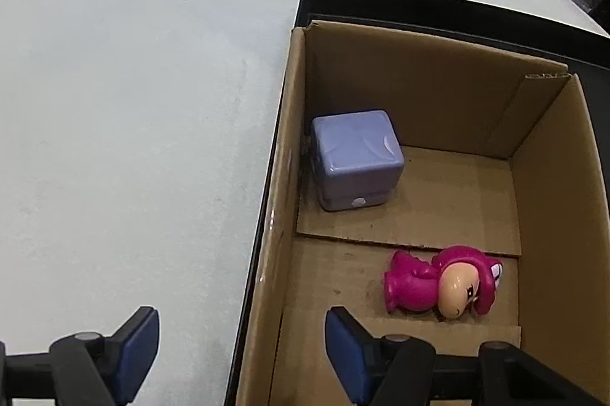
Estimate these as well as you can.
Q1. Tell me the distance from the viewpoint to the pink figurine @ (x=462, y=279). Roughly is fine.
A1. Approximately 21 cm

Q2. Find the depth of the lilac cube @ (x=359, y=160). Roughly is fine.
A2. Approximately 23 cm

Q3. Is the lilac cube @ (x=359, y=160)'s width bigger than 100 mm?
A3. No

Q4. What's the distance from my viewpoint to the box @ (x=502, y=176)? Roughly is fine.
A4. Approximately 26 cm

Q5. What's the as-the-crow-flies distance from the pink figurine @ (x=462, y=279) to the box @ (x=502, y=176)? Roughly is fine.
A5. Approximately 9 cm

